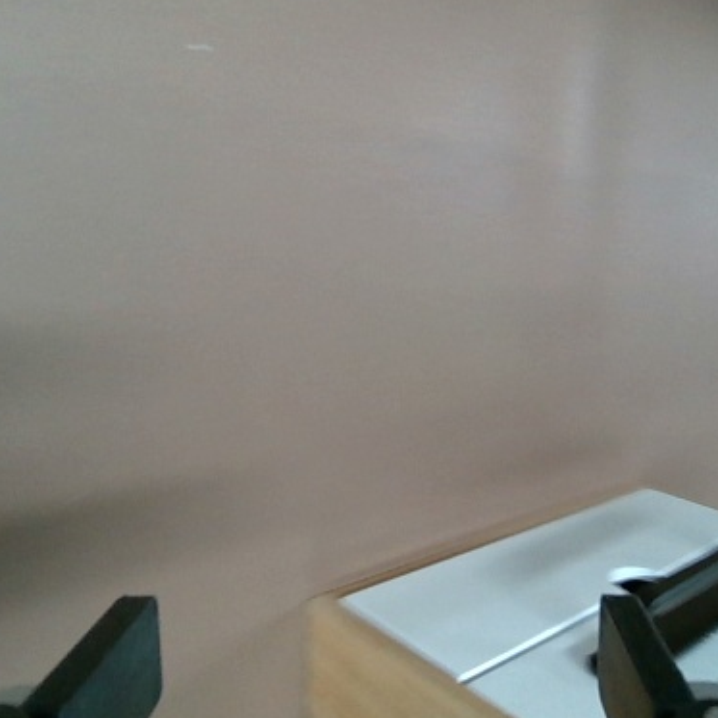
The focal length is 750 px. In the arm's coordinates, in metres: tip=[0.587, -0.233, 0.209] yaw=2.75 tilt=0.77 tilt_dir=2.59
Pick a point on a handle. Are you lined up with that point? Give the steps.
Handle: at (707, 576)
Where the gripper would land if lowered straight down: (59, 410)
Offset right in the picture ≈ 0.289 m
Offset up in the picture ≈ -0.134 m
Picture right, in the arm's axes = (cos(yaw), sin(yaw)) = (cos(2.75), sin(2.75)) = (-0.924, 0.382)
Picture up, in the arm's axes = (-sin(yaw), cos(yaw)) = (-0.382, -0.924)
Move = offset right × picture right + offset up × picture up = 0.289 × (-0.924, 0.382) + (-0.134) × (-0.382, -0.924) = (-0.216, 0.234) m
New position = tip + move = (0.587, -0.233) + (-0.216, 0.234) = (0.371, 0.001) m
Length of the move = √((-0.216)² + 0.234²) = 0.318 m
Lined up (within 0.02 m)? 0.318 ≥ 0.02, so no
